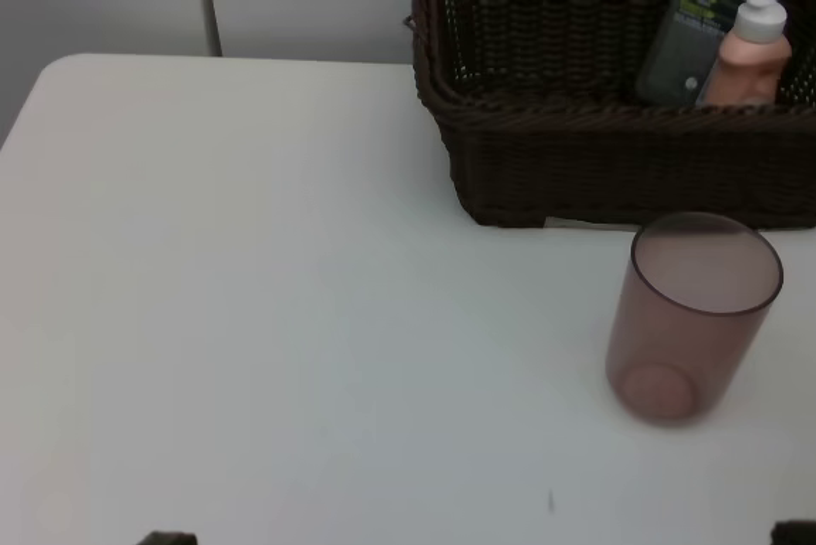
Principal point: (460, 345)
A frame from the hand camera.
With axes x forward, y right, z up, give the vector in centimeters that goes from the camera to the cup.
[37.7, 10.1, 1.2]

